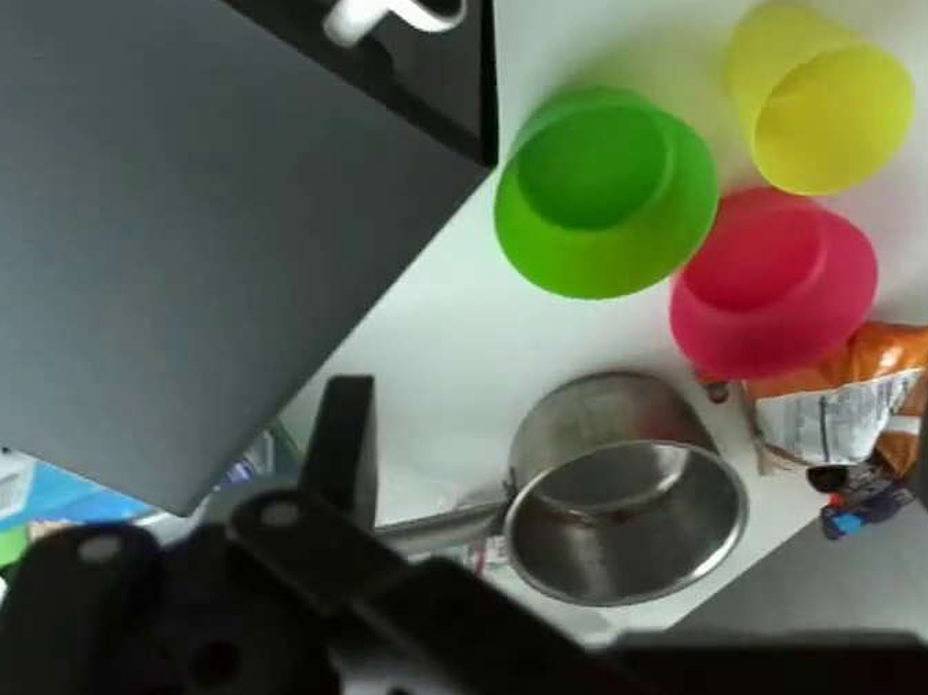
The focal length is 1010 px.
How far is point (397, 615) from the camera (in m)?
0.09
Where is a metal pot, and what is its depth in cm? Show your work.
Location: (625, 494)
Endpoints: (513, 444), (637, 602)
Span in the image = sqrt((637 - 513)^2 + (602 - 444)^2) = 201 px
Physical span: about 13.7 cm
Depth = focal length * physical span / span in the image = 1010 * 13.7 / 201 = 68.8 cm
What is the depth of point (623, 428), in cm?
60.1
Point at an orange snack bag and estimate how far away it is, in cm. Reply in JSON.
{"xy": [854, 390], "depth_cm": 62.1}
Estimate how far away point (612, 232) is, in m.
0.59
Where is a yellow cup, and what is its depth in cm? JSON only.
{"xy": [832, 115], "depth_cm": 52.4}
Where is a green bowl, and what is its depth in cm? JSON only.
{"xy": [606, 193], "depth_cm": 57.8}
